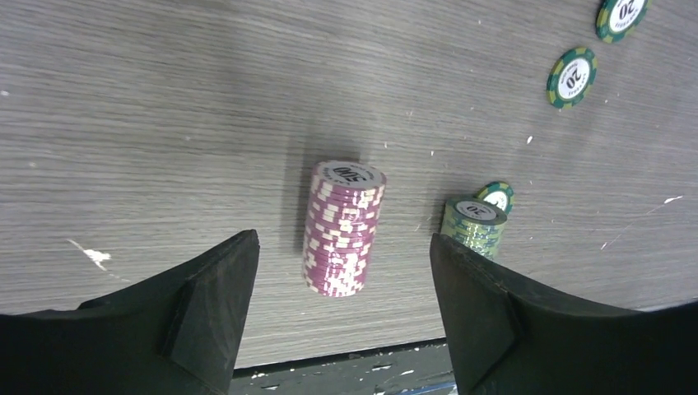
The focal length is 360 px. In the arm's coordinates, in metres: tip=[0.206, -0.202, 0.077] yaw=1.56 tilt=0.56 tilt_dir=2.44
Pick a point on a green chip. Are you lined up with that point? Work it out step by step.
Green chip: at (573, 73)
Spot straight below the gripper: (313, 202)
Offset right in the picture: about 0.187 m
Offset up in the picture: about 0.056 m
Picture right, in the arm's axes = (cos(yaw), sin(yaw)) = (cos(1.56), sin(1.56)) = (0.011, 1.000)
Picture up, in the arm's axes = (-sin(yaw), cos(yaw)) = (-1.000, 0.011)
Move = offset right * picture right + offset up * picture up = 0.187 * (0.011, 1.000) + 0.056 * (-1.000, 0.011) = (-0.054, 0.188) m
New position = tip + move = (0.206, -0.202) + (-0.054, 0.188) = (0.152, -0.014) m
Distance to move = sqrt((-0.054)^2 + 0.188^2) = 0.196 m
Lined up (within 0.02 m)? 0.196 >= 0.02, so no
